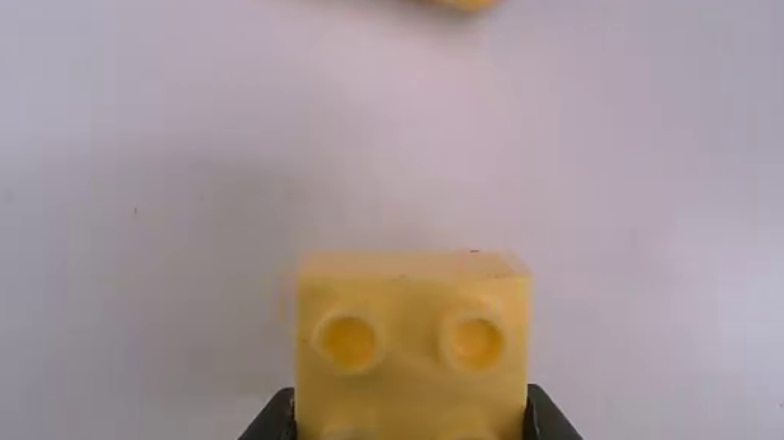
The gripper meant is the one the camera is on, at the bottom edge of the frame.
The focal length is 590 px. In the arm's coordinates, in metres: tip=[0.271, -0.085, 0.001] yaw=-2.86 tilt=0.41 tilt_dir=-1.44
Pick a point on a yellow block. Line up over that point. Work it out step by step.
Yellow block: pixel (411, 361)
Where the gripper would land: (398, 422)
Offset right in the picture ≈ 0.001 m
Offset up in the picture ≈ 0.014 m
Picture right, in the arm's axes = (cos(yaw), sin(yaw)) = (cos(-2.86), sin(-2.86)) = (-0.961, -0.278)
Picture up, in the arm's axes = (-sin(yaw), cos(yaw)) = (0.278, -0.961)
Move = offset right · picture right + offset up · picture up = 0.001 · (-0.961, -0.278) + 0.014 · (0.278, -0.961) = (0.003, -0.014) m
New position = tip + move = (0.271, -0.085) + (0.003, -0.014) = (0.274, -0.099) m
Length of the move = √(0.003² + (-0.014)²) = 0.014 m
Lined up before moving (within 0.02 m)? 0.014 < 0.02, so yes
